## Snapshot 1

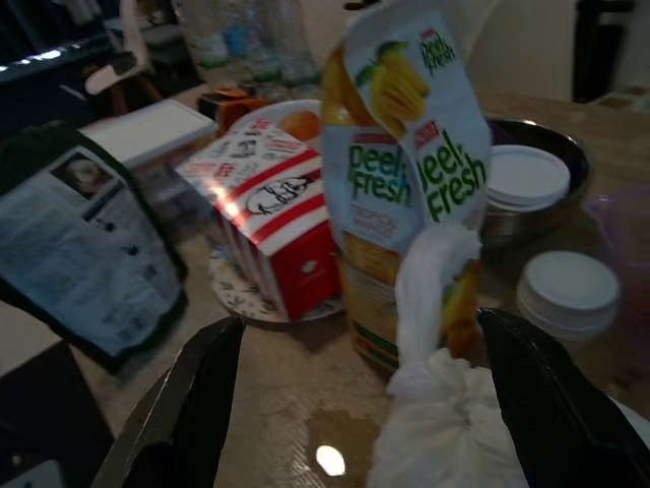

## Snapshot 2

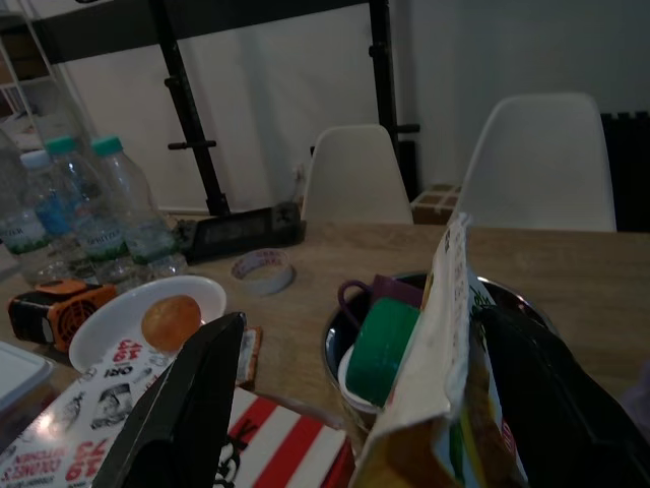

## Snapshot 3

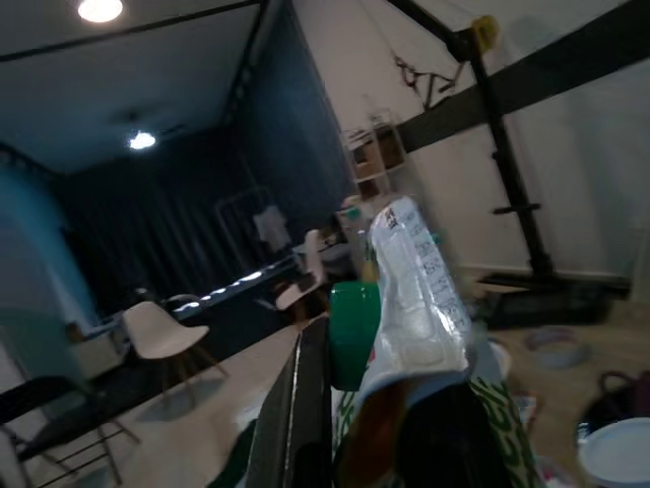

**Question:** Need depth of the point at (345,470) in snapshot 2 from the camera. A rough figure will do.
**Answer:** 24 centimetres

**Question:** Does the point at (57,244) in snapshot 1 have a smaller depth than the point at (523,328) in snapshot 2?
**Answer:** nope

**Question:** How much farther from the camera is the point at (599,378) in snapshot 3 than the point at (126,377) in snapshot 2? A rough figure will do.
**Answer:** 25 centimetres

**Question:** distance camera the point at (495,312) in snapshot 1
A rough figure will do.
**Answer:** 10 centimetres

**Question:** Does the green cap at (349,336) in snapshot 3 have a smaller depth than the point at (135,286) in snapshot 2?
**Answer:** yep

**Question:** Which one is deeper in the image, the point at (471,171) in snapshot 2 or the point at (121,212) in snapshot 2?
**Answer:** the point at (471,171) in snapshot 2

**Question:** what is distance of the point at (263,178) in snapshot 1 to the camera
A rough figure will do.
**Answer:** 35 centimetres

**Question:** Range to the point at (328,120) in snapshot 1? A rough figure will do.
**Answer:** 20 centimetres

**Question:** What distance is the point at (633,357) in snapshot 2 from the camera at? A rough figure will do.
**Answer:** 38 centimetres

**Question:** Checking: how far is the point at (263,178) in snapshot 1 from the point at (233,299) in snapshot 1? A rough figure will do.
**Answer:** 12 centimetres

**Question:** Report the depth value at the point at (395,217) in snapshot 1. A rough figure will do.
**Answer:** 21 centimetres

